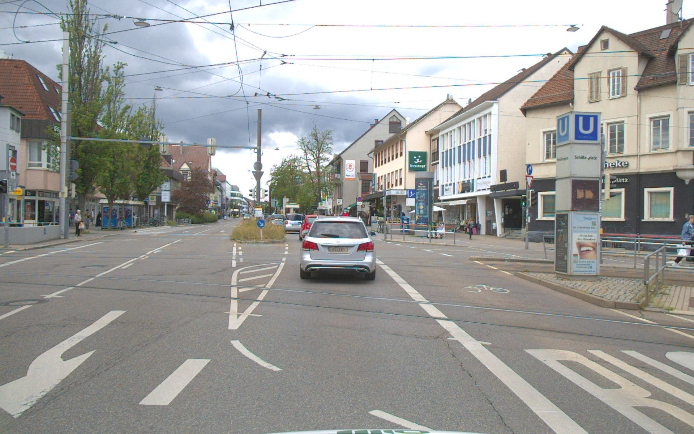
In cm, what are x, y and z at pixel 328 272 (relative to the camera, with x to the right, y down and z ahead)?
(-55, 125, 1293)

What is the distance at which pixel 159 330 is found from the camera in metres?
7.91

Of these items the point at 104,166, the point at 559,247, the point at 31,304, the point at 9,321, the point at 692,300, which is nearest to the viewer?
the point at 9,321

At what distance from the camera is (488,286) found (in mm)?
13355

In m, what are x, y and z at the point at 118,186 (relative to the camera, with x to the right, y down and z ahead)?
(-20.47, -2.24, 51.07)

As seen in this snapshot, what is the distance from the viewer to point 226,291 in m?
12.3

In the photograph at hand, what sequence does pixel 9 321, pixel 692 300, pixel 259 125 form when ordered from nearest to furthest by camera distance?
1. pixel 9 321
2. pixel 692 300
3. pixel 259 125

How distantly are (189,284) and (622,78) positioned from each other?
3039 cm

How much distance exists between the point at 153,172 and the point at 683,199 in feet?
165

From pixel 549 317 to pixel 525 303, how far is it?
1613mm

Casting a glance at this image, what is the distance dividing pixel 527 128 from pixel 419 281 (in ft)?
94.2

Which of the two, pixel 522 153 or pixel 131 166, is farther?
pixel 131 166

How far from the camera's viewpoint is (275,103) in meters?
22.3

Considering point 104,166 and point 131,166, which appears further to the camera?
point 131,166

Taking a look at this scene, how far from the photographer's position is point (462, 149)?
52.7m

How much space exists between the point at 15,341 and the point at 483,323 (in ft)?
20.9

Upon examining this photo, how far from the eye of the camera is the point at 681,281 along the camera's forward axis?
49.8 ft

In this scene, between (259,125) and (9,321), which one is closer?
(9,321)

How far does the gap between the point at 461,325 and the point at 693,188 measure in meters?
28.4

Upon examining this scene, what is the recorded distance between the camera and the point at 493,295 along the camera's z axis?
12068 mm

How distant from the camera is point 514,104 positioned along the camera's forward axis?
45.7 metres

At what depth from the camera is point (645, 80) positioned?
33568 millimetres

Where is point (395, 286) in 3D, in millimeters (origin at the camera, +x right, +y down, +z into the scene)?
(965, 1579, 13157)
